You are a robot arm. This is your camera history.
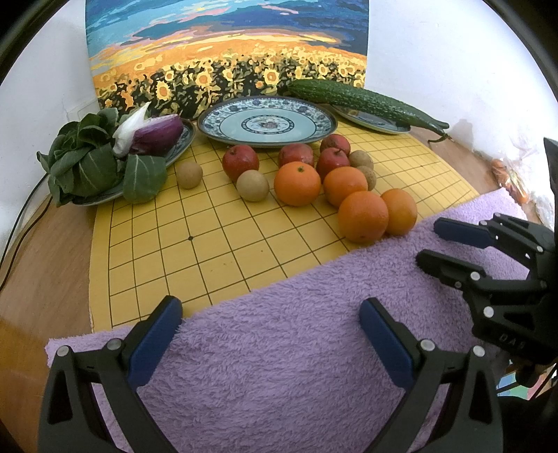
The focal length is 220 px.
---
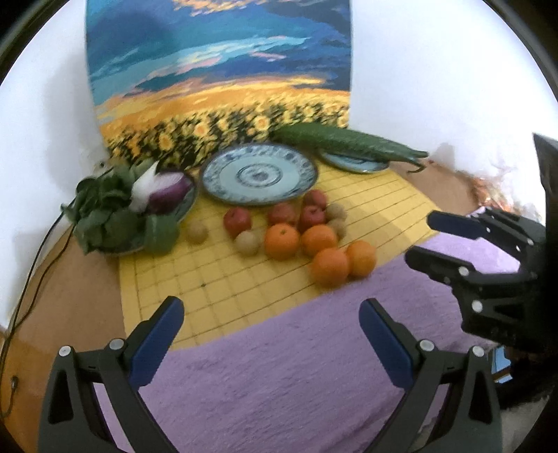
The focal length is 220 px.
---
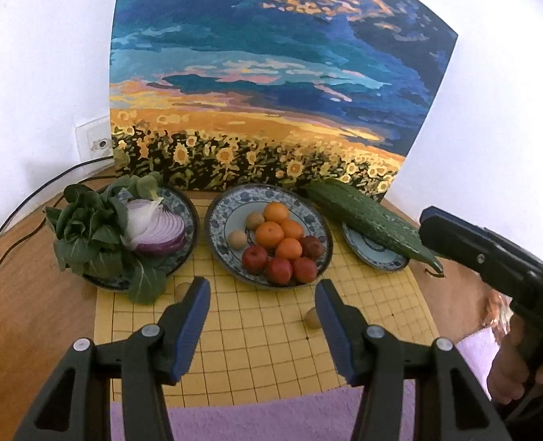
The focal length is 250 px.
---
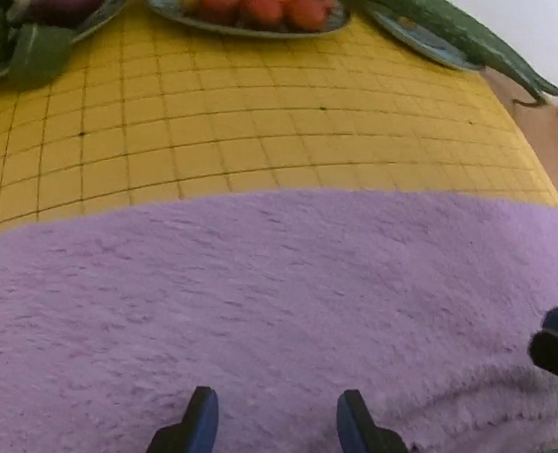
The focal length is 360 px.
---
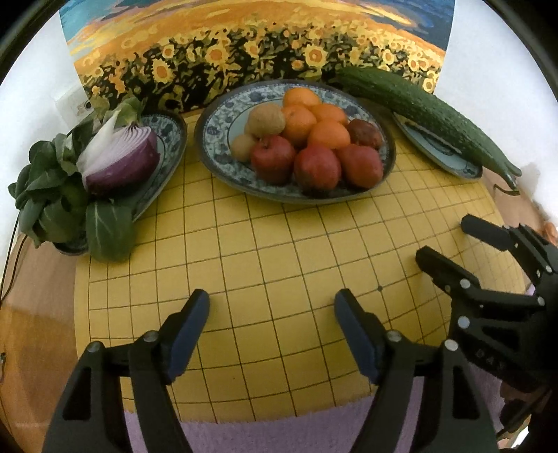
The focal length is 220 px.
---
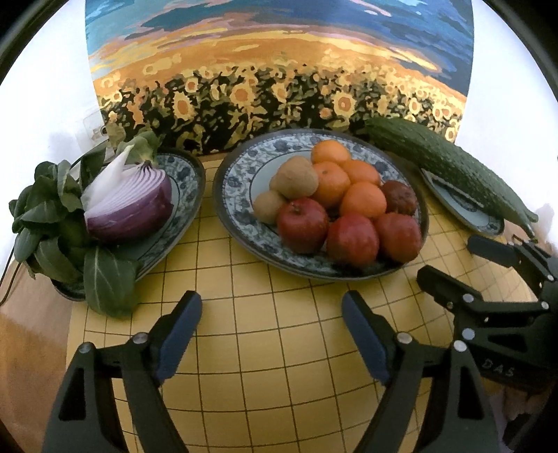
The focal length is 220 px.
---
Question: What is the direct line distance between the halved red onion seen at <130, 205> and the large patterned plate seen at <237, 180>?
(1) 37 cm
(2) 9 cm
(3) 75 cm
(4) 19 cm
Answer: 2

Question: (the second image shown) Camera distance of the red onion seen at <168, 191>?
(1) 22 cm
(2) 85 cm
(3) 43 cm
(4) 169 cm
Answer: 1

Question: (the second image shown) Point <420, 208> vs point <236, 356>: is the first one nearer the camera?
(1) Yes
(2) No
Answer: 2

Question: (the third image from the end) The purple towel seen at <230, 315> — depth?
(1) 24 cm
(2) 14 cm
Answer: 2

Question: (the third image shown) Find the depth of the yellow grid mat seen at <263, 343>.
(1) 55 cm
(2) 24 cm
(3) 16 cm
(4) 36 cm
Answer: 2

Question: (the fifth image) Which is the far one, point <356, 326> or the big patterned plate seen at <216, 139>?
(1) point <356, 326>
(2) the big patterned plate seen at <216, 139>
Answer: 2

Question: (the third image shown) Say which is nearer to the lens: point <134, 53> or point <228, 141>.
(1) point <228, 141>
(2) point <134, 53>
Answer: 2

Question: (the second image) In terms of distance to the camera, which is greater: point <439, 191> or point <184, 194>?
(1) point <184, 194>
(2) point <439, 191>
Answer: 2

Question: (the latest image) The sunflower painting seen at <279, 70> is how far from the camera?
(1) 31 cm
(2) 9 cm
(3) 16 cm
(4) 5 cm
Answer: 3

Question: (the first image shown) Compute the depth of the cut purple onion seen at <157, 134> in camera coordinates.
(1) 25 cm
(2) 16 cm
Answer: 2

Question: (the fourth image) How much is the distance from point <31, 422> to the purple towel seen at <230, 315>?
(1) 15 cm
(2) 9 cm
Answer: 2

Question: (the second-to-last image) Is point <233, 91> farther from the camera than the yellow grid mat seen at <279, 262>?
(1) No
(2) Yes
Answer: 2

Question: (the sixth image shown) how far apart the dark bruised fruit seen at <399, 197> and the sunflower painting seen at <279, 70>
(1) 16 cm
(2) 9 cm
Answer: 1

